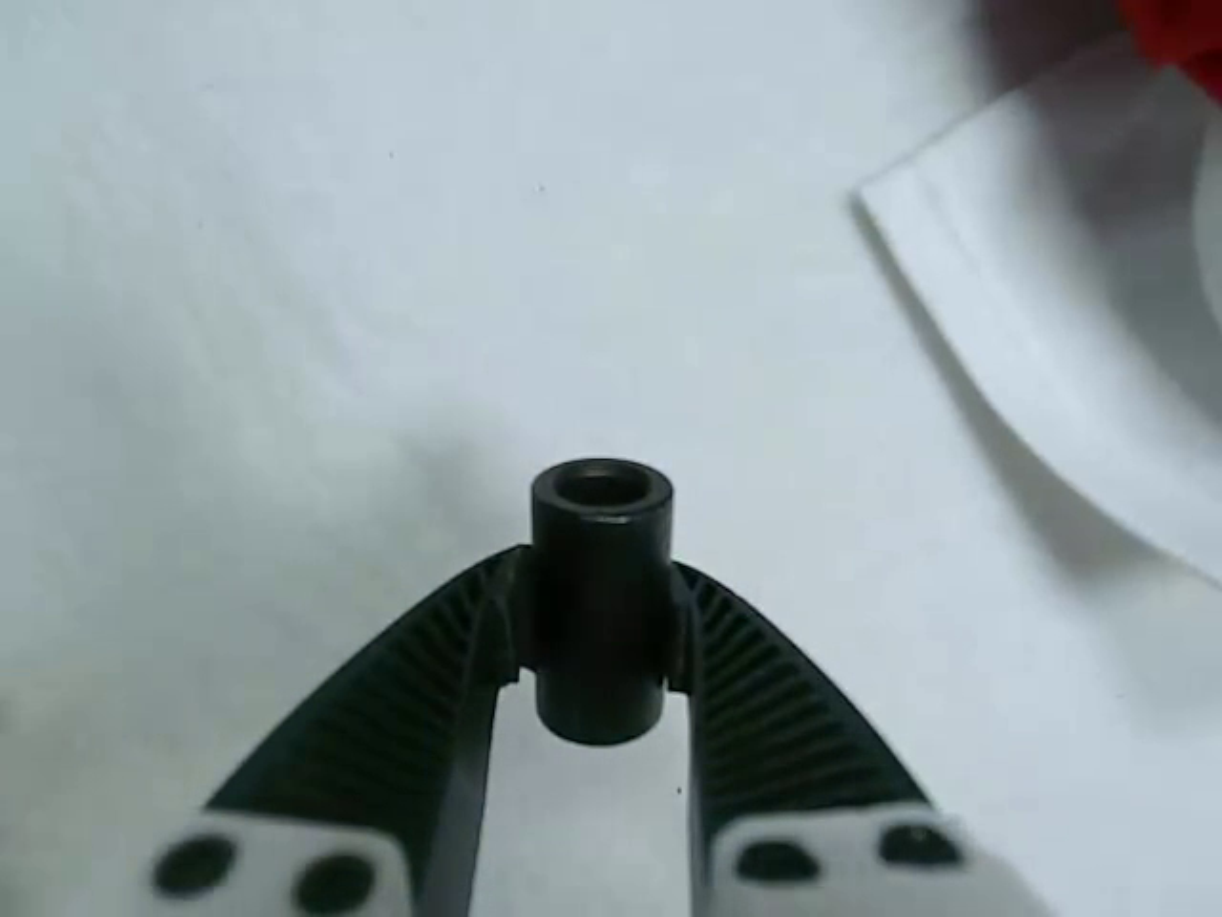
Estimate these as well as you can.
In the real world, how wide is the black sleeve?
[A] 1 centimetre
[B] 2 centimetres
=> B
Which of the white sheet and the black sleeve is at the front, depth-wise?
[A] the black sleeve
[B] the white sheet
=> A
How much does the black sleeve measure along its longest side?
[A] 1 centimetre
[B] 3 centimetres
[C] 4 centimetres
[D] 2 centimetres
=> C
